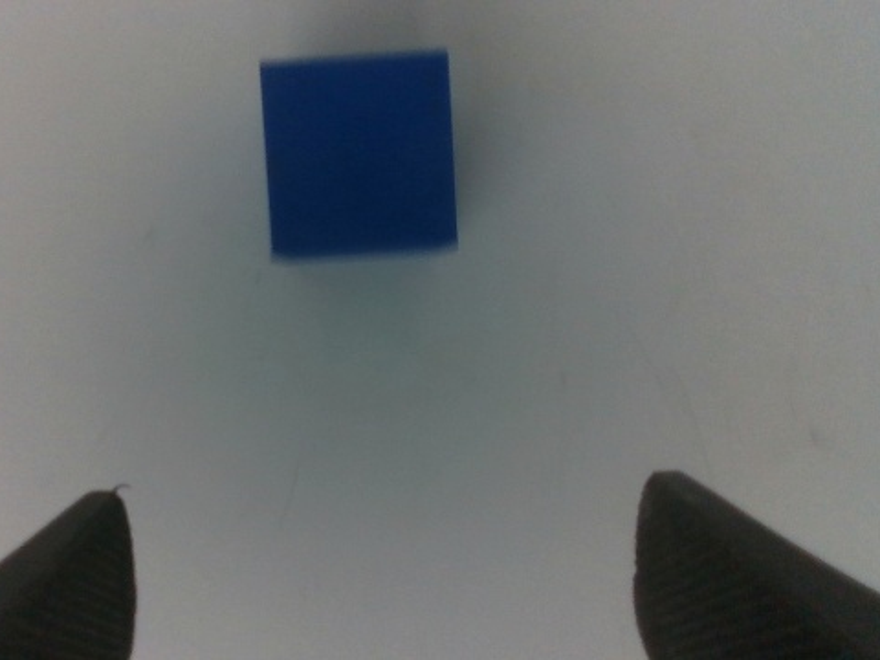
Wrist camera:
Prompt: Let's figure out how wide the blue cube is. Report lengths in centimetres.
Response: Around 4.9 cm.

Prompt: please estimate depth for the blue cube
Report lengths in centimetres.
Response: Around 21.6 cm.

